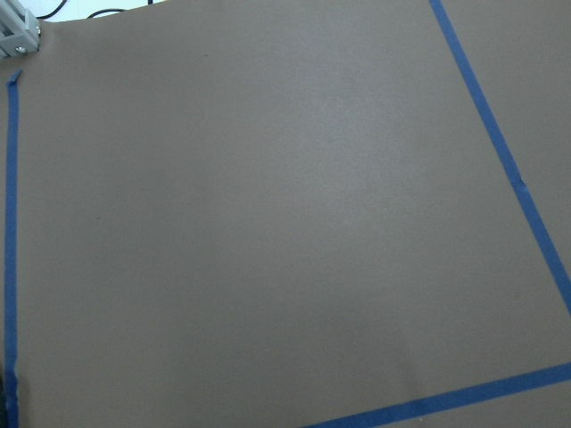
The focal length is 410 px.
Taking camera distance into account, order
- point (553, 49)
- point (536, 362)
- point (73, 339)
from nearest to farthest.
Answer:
point (536, 362), point (73, 339), point (553, 49)

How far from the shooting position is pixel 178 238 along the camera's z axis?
1.057 ft

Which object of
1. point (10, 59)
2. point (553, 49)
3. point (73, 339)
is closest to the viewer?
point (73, 339)

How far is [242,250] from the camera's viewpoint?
314mm

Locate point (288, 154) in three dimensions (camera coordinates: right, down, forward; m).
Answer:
(0.002, -0.048, 0.339)

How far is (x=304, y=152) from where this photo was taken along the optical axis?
1.111 ft

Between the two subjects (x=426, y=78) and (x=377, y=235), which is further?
(x=426, y=78)

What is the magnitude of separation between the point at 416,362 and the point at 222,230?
0.168 meters

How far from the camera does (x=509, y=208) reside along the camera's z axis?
1.005ft

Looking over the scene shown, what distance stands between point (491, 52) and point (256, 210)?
244mm

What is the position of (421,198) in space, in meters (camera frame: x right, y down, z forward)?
(0.103, -0.011, 0.315)

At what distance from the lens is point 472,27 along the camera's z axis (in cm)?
36.5

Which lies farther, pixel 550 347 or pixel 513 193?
pixel 513 193

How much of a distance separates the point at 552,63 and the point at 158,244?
0.357m

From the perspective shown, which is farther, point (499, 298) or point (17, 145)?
point (17, 145)

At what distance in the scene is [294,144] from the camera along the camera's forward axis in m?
0.342

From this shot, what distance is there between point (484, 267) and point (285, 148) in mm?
176

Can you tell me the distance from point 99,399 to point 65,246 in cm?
12.1

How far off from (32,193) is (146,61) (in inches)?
6.10

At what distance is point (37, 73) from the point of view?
39.1cm

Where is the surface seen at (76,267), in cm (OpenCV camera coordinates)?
(-16.4, 4.2, 32.2)

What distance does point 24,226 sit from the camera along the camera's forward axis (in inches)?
13.31

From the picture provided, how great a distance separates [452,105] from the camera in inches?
13.39
